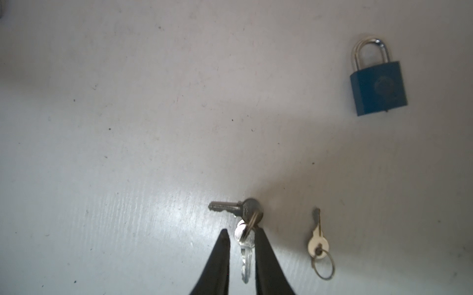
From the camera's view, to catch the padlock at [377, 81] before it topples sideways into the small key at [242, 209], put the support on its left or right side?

left

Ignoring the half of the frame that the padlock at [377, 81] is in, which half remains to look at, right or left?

left

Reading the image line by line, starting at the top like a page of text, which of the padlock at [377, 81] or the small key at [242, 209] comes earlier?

the padlock

